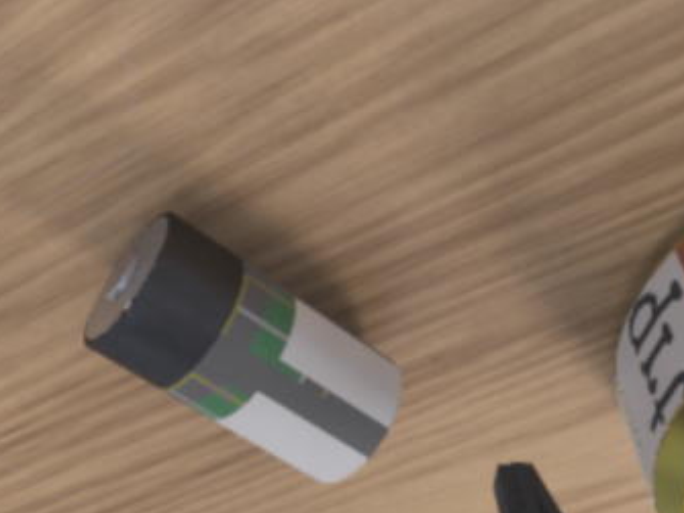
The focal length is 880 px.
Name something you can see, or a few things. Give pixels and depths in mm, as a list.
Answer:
- battery (243, 350): 137 mm

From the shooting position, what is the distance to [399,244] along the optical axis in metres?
0.154

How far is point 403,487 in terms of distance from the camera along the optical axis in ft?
0.632

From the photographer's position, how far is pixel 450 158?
0.472 ft

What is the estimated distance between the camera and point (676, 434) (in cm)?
13.6

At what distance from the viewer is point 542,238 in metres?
0.153

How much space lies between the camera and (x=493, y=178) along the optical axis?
0.480ft

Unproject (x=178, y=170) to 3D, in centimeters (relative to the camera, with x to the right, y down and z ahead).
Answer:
(-2.7, -1.4, 14.5)

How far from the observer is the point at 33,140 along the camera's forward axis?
141 millimetres

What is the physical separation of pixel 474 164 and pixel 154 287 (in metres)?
0.055

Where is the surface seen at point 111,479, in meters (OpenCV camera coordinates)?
(-0.052, 0.050, 0.191)

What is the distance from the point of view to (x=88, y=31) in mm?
131
